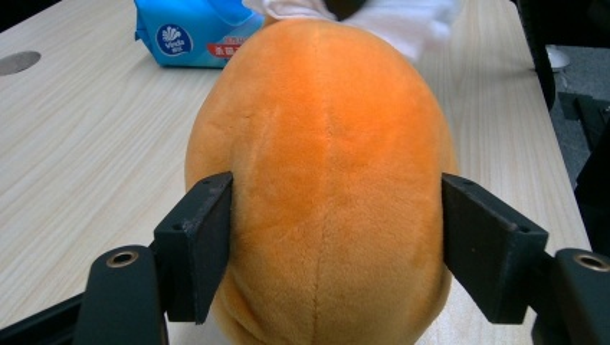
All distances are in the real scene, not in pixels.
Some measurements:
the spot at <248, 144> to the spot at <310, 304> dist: 4.4 cm
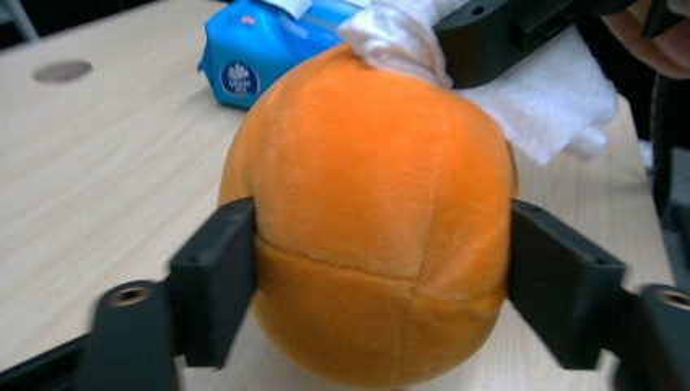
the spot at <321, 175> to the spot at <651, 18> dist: 12.3 cm
